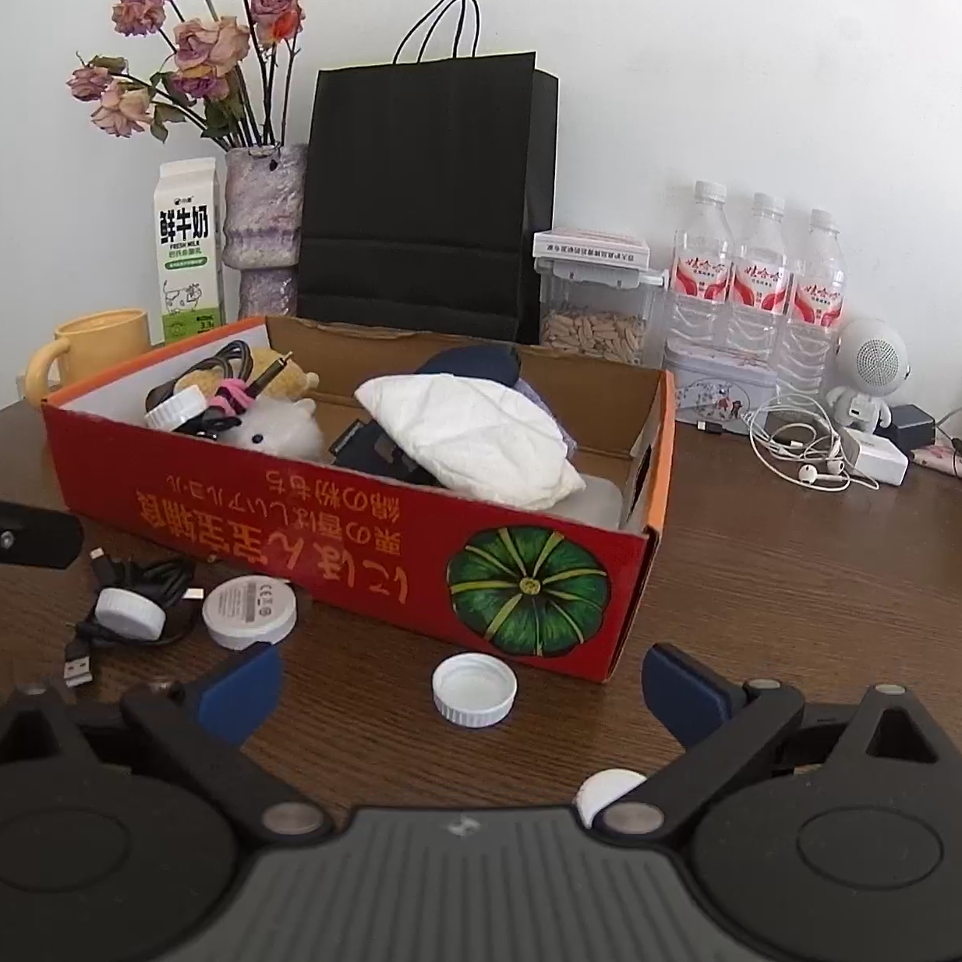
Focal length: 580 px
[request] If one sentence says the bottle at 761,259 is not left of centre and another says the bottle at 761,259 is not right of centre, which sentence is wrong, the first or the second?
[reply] the second
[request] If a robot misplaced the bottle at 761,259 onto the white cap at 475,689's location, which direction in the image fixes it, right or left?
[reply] right
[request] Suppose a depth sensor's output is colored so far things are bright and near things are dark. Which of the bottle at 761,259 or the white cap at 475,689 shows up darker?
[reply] the white cap
